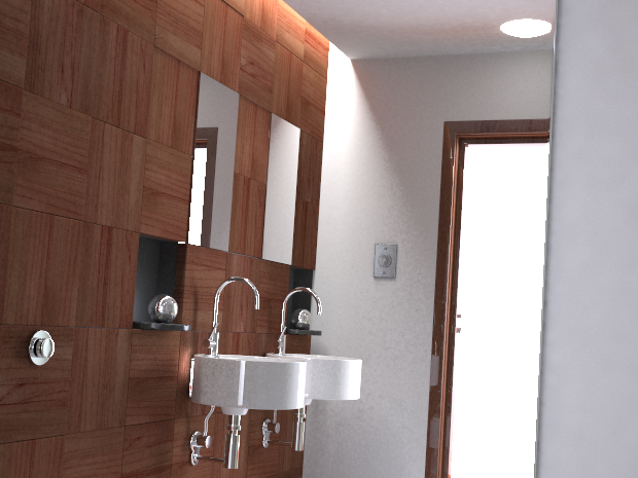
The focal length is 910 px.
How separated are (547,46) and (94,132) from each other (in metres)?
0.98

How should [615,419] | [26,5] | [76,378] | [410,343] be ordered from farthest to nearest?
[26,5]
[76,378]
[410,343]
[615,419]

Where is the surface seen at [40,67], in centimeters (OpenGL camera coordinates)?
(-63, 39, -208)

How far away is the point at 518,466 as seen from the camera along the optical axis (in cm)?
160

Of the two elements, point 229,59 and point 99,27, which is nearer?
point 229,59

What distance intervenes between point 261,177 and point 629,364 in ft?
2.57

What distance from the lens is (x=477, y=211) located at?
167cm

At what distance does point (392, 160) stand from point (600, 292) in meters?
0.45

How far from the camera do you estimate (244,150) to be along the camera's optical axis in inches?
73.4

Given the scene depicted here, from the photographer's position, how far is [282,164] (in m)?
1.83

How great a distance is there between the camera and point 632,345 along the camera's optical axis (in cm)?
157

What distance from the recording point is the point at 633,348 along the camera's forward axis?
1.57 meters

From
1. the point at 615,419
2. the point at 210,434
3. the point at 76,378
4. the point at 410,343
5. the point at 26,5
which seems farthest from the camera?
the point at 26,5

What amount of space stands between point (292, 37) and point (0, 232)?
2.65 feet

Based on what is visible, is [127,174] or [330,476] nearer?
[330,476]

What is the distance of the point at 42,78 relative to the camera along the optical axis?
6.81 ft

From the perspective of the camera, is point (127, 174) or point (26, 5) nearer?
point (127, 174)

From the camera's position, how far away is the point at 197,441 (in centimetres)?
183

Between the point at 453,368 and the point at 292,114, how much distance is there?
0.60m

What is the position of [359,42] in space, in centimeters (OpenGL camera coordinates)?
(8, 38, -180)

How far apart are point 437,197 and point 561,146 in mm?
239

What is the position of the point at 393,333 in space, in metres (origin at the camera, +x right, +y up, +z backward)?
(0.14, -0.18, -1.71)

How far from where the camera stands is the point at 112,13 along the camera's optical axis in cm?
202
